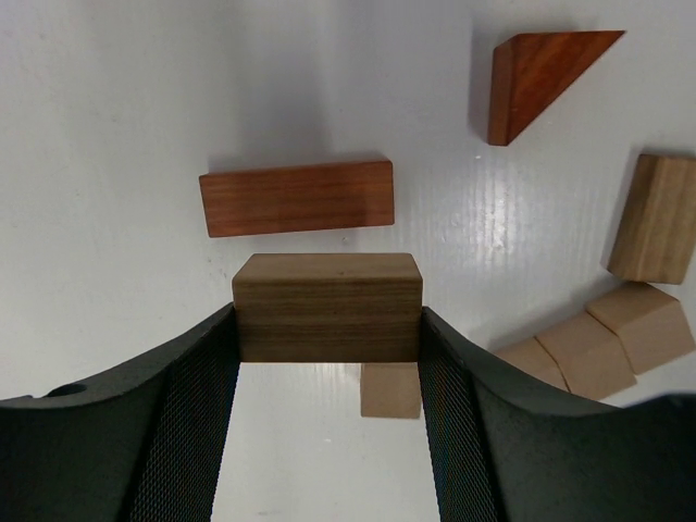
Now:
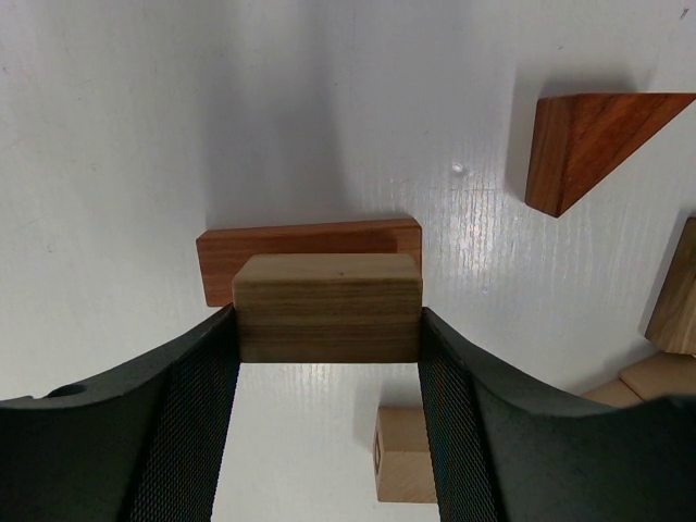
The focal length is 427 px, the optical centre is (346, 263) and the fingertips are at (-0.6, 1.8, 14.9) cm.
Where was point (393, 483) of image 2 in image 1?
[374, 399]
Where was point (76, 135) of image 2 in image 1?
[100, 91]
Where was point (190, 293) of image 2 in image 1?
[194, 225]
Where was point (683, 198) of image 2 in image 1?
[633, 137]
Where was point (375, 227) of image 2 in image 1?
[352, 164]
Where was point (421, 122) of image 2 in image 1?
[391, 69]
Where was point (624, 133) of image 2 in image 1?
[561, 67]
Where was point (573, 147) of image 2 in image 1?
[517, 81]
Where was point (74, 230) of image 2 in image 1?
[97, 174]
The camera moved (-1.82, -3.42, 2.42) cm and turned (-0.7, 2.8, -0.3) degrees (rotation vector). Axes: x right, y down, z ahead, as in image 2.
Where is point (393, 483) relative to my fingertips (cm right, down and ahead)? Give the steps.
Match in image 1: (374, 399)
Lens distortion: small
Corrected for the turn = (374, 399) rotated by (0.7, -2.8, 0.3) degrees = (352, 393)
Shift in y = 393 - 483 = -90 px
Pixels from centre = 393 - 263 = 130 px
Depth = (focal length * move down - pixels from centre * move ahead) / shift = (427 * (-3.42) - 130 * 2.42) / (-90) = (-1460.34 - 314.6) / (-90) = -1774.94 / (-90) = 19.7 cm
Right of the camera = (x - centre x) * depth / focal length = (393 - 346) * 19.7 / 427 = 2.2 cm
Down from the camera = (y - centre y) * depth / focal length = (483 - 263) * 19.7 / 427 = 10.1 cm
Offset = (right, down, depth) - fingertips = (2.2, 10.1, 19.7) - (-0.6, 1.8, 14.9) = (2.8, 8.3, 4.8) cm
Between the fingers? no
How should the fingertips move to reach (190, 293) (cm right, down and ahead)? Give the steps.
Match in image 1: (194, 225)
Lens distortion: small
Corrected for the turn = (194, 225) rotated by (0.7, -2.8, 0.3) degrees = (170, 218)
Shift in y = 218 - 293 = -75 px
Pixels from centre = 218 - 263 = -45 px
Depth = (focal length * move down - pixels from centre * move ahead) / shift = (427 * (-3.42) - (-45) * 2.42) / (-75) = (-1460.34 - (-108.9)) / (-75) = -1351.44 / (-75) = 18.0 cm
Right of the camera = (x - centre x) * depth / focal length = (190 - 346) * 18.0 / 427 = -6.6 cm
Down from the camera = (y - centre y) * depth / focal length = (293 - 263) * 18.0 / 427 = 1.3 cm
Offset = (right, down, depth) - fingertips = (-6.6, 1.3, 18.0) - (-0.6, 1.8, 14.9) = (-6.0, -0.5, 3.1) cm
Between the fingers? no
